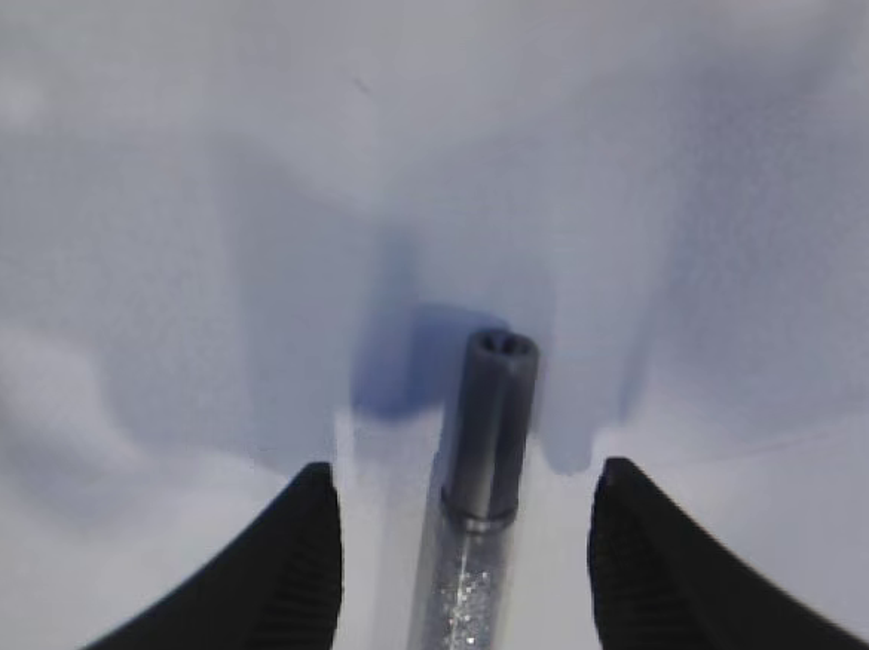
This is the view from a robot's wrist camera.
### To get the silver glitter glue stick straight ahead of the gripper, up or down in its camera view?
down

